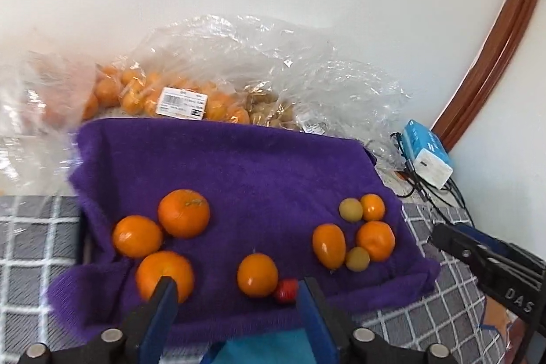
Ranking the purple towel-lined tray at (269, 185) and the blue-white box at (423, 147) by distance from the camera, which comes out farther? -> blue-white box
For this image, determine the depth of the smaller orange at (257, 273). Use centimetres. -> 19.5
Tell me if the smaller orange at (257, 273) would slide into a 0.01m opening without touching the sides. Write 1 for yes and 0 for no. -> 0
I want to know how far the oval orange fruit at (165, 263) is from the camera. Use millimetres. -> 174
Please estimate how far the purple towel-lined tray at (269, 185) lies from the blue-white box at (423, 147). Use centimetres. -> 34.4
